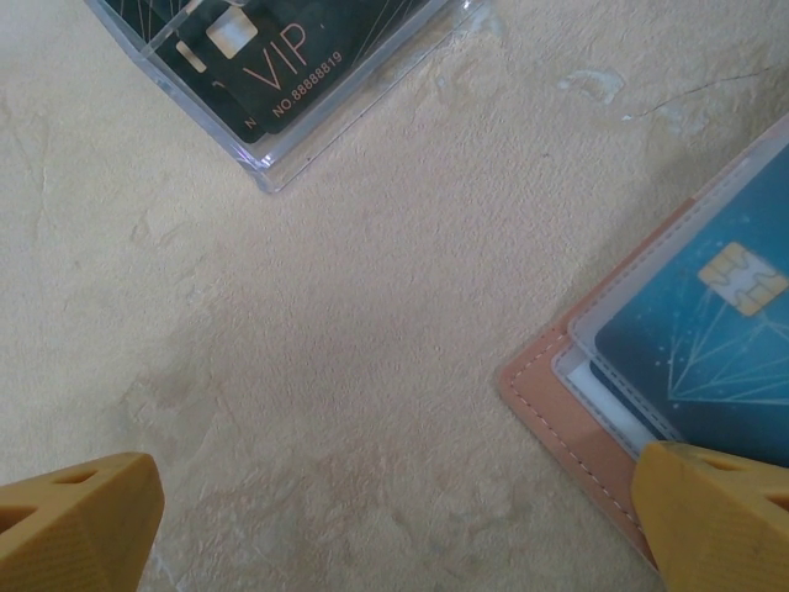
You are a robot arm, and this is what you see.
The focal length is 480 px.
1. Distance, please: fingertips to the teal credit card at pixel (708,333). (Unit: cm)
6.6cm
